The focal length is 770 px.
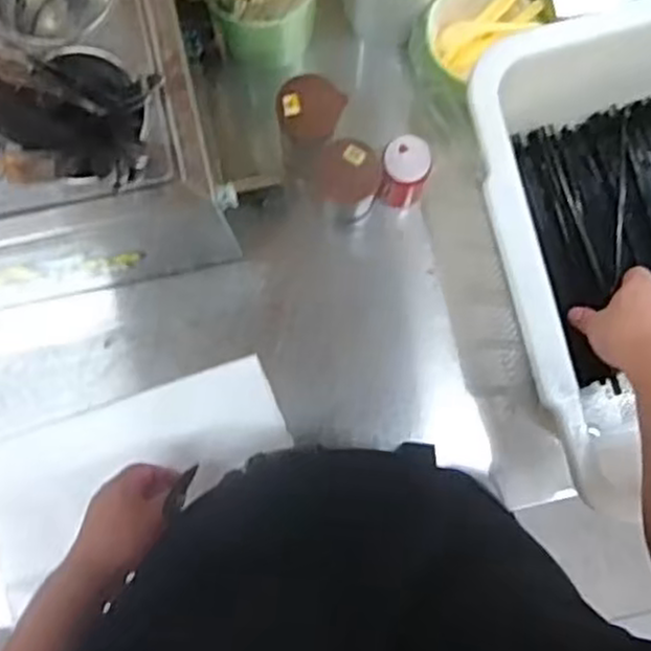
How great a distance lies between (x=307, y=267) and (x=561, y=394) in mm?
306

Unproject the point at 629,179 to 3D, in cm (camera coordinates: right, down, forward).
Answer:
(30.6, -14.5, 78.1)

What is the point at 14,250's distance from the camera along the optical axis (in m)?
0.61

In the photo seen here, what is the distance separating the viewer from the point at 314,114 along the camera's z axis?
713mm

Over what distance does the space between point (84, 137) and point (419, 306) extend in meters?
0.36

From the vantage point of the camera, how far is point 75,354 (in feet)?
2.61

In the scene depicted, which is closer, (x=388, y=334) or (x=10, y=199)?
(x=10, y=199)

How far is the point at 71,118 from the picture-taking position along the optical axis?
25.65 inches

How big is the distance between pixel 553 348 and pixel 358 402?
0.23 m

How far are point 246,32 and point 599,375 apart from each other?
1.665 feet

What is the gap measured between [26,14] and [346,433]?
48.6cm

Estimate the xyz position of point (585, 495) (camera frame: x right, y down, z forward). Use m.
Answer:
(0.219, 0.144, 0.637)

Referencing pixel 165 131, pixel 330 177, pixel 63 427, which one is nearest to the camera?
pixel 165 131

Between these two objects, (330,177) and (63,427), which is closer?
(330,177)

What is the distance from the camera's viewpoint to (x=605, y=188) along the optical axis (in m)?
0.78

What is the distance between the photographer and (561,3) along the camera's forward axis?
0.74 meters

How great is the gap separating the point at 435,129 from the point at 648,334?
1.008 feet

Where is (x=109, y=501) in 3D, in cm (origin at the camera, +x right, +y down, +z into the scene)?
(-18.6, 15.3, 65.7)

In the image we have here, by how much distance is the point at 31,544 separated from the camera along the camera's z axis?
76.8cm

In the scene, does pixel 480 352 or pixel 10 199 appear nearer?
pixel 10 199

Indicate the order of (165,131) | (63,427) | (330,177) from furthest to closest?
(63,427), (330,177), (165,131)

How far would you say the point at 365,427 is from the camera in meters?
0.79

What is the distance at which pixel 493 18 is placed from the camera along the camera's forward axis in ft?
2.56
